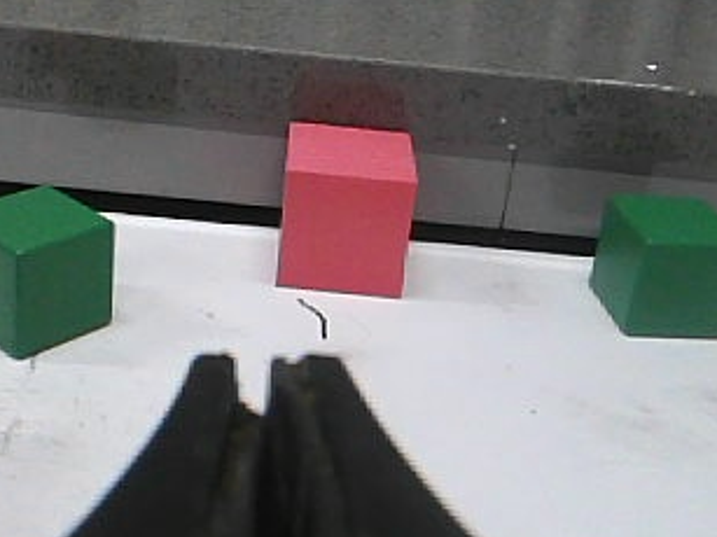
1. I need to know: is point (430, 346) nearer the camera than point (472, 199) is?
1: Yes 2: No
1: Yes
2. I need to know: is point (379, 400) nearer the camera than point (496, 201) is?
1: No 2: Yes
2: Yes
3. I need to know: is point (108, 465) nearer the camera than point (141, 316) is?
1: No 2: Yes
2: Yes
4. Please report the distance between the lens and point (68, 215).
1: 103.7 centimeters 2: 46.8 centimeters 3: 69.7 centimeters 4: 154.4 centimeters
2: 46.8 centimeters
